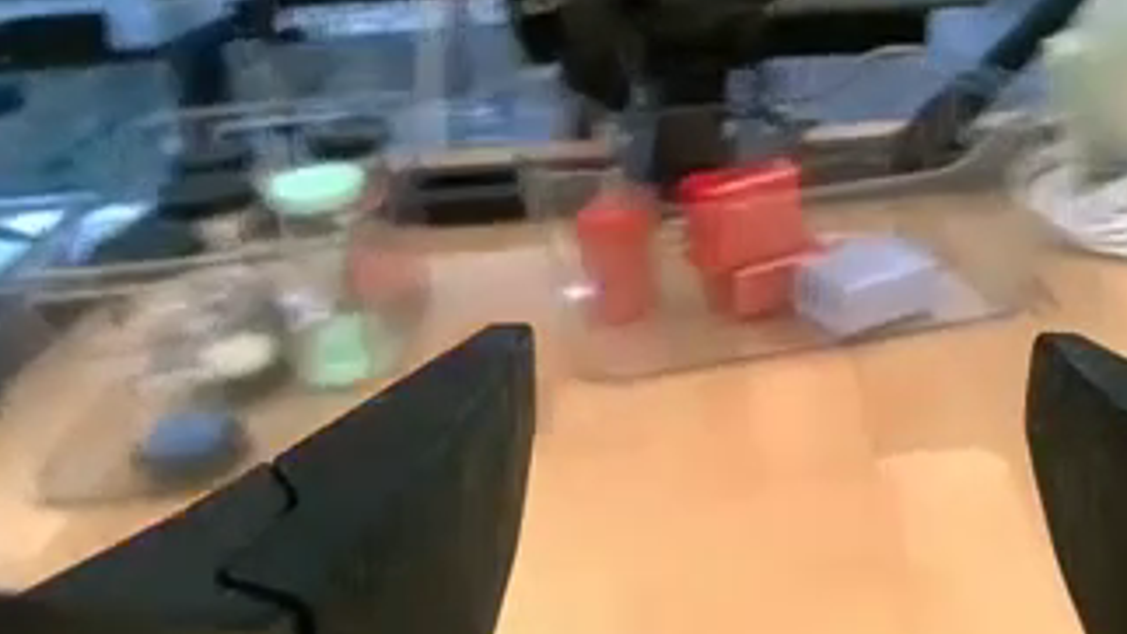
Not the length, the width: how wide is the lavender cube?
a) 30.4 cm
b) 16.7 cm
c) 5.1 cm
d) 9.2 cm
c)
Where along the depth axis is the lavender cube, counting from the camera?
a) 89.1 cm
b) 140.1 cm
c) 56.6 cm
c)
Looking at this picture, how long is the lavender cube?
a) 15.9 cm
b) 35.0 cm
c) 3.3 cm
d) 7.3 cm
d)
